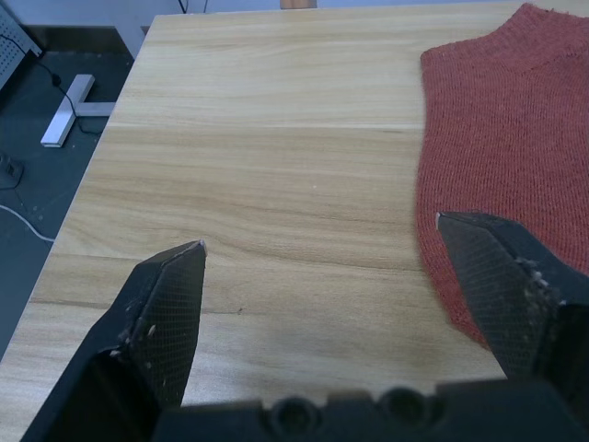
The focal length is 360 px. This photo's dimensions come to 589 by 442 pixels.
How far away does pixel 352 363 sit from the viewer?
14.3 centimetres

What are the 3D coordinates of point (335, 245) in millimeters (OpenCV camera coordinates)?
(18, 11, 168)

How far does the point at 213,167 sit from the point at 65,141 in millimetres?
1152

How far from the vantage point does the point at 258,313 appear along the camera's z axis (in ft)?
0.514

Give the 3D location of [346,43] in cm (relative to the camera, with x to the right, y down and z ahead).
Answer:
(3.3, -11.6, 23.8)

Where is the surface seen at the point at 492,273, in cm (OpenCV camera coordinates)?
(4.1, 1.1, 7.6)

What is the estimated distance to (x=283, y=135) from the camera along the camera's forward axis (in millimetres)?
205

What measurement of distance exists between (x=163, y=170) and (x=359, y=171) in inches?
4.24

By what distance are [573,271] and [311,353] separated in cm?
10.3

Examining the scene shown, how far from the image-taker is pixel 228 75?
0.772 ft

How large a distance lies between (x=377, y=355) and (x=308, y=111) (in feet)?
0.450

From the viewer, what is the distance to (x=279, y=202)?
0.602ft

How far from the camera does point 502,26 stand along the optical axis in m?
0.221

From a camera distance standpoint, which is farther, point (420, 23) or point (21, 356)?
point (420, 23)

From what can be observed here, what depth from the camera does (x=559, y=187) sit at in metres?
0.170

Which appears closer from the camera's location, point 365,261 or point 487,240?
point 487,240

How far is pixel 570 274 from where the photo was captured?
0.209 feet

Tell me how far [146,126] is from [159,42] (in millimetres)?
84

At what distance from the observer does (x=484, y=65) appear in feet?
0.687

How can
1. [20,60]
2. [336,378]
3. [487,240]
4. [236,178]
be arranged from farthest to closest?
1. [20,60]
2. [236,178]
3. [336,378]
4. [487,240]

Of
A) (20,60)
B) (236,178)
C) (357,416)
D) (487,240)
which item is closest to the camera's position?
(357,416)

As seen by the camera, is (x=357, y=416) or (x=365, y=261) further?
(x=365, y=261)

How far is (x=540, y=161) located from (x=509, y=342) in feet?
0.463
